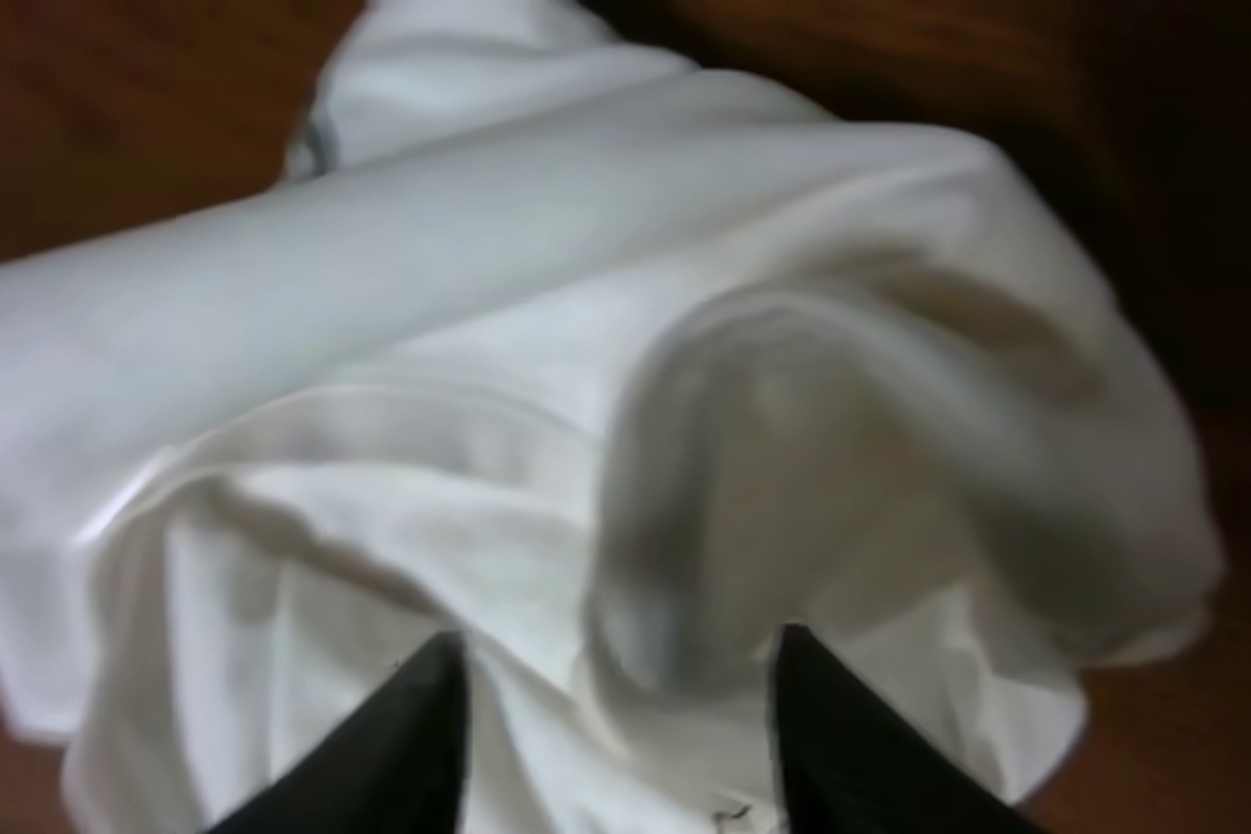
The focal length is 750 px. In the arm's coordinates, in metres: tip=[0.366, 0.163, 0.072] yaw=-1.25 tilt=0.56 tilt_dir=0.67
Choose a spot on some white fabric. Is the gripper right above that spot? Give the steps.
White fabric: at (376, 425)
Spot straight below the gripper: (688, 595)
Gap right in the image ~ -0.049 m
Gap up in the image ~ 0.035 m
Image right, in the arm's axes = (cos(yaw), sin(yaw)) = (cos(-1.25), sin(-1.25)) = (0.315, -0.949)
Image up, in the arm's axes = (-sin(yaw), cos(yaw)) = (0.949, 0.315)
Move = gap right * image right + gap up * image up = -0.049 * (0.315, -0.949) + 0.035 * (0.949, 0.315) = (0.018, 0.058) m
Target = tip + move = (0.366, 0.163) + (0.018, 0.058) = (0.384, 0.221) m
Length of the move = sqrt(0.018**2 + 0.058**2) = 0.061 m
Lined up (within 0.02 m)? 0.061 >= 0.02, so no
